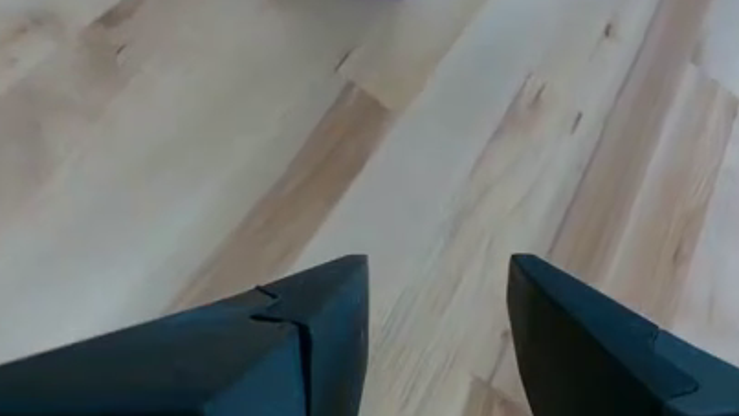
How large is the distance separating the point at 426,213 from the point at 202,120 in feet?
0.355

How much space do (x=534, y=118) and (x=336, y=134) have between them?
114 millimetres

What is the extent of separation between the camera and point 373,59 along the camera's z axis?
296 millimetres

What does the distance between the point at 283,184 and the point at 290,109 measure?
3.7 cm

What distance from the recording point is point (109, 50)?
0.830 ft

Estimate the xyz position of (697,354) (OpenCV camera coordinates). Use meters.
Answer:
(0.038, 0.017, 0.067)

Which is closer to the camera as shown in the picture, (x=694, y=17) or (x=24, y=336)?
(x=24, y=336)

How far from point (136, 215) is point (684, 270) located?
0.275 metres

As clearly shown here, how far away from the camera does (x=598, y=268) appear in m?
0.298

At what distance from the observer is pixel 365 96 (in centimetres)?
28.7

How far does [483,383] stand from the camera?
257 mm

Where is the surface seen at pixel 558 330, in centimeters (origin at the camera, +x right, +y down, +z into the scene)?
(2.6, 1.7, 8.1)

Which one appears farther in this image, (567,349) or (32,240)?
(32,240)

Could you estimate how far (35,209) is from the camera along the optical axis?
0.732 feet

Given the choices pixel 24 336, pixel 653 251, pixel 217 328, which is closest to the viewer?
pixel 217 328

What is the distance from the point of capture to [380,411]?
0.239 m

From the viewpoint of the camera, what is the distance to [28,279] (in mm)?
215

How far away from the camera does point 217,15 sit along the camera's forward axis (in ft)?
0.905

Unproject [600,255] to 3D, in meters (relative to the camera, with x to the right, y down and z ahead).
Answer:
(0.118, 0.024, 0.300)

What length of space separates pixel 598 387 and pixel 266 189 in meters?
0.200

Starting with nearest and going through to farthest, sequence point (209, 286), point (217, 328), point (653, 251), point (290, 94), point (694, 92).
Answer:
point (217, 328) → point (209, 286) → point (290, 94) → point (653, 251) → point (694, 92)

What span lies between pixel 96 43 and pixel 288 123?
88mm

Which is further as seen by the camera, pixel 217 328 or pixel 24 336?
pixel 24 336
